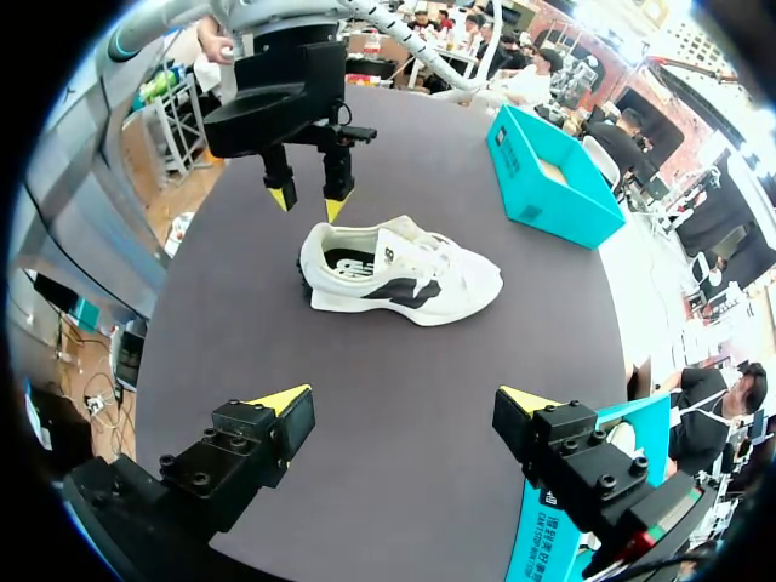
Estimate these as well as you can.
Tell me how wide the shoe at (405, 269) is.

~0.122m

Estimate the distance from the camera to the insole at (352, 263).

~0.337m

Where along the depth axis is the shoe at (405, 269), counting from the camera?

~0.291m

